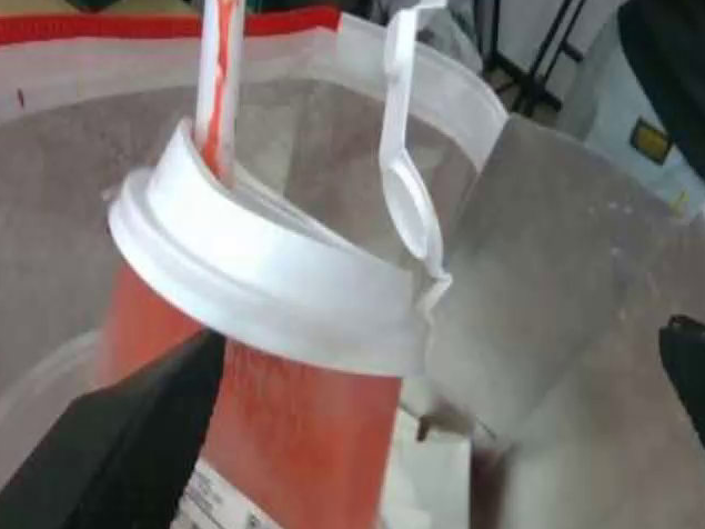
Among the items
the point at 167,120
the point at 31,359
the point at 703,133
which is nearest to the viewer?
the point at 167,120

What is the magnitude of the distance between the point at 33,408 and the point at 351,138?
18.5cm

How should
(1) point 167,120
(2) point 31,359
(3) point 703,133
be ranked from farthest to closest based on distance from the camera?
1. (3) point 703,133
2. (2) point 31,359
3. (1) point 167,120

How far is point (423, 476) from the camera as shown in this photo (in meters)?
0.402

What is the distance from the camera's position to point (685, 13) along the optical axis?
645mm

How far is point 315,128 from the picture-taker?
285mm

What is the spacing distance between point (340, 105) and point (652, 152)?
59.9 cm

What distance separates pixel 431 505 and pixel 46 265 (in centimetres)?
27.1

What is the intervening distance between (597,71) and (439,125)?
59.1 cm

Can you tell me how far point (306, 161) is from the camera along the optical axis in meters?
0.290

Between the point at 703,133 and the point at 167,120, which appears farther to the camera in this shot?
the point at 703,133

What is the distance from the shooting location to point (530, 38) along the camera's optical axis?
2.852m

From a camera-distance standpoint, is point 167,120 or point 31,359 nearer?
point 167,120

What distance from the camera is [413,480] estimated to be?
0.400m

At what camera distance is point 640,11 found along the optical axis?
0.716m

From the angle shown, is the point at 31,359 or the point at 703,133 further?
the point at 703,133

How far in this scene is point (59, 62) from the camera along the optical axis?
0.696 ft

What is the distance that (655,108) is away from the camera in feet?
2.289

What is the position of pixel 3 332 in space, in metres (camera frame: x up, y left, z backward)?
(-0.023, 0.157, -0.259)

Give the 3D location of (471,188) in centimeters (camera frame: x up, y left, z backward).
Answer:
(3.3, -7.1, -32.0)

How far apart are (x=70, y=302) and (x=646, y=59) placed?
71.0 centimetres

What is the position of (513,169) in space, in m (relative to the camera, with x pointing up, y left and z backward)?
(0.040, -0.092, -0.304)

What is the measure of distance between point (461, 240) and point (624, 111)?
51.9 centimetres
